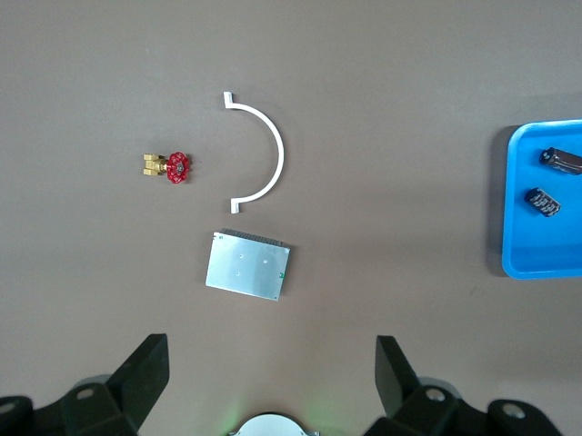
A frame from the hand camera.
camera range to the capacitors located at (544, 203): 573 millimetres.
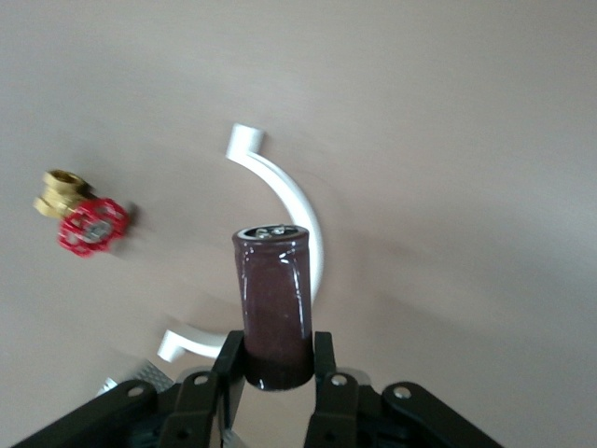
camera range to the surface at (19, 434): 375 millimetres.
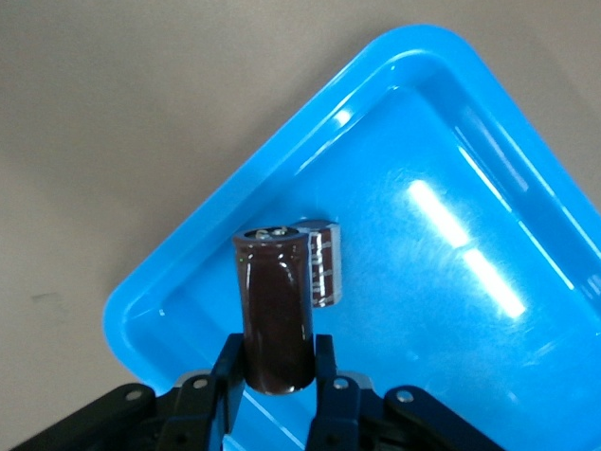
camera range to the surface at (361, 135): 210 millimetres.
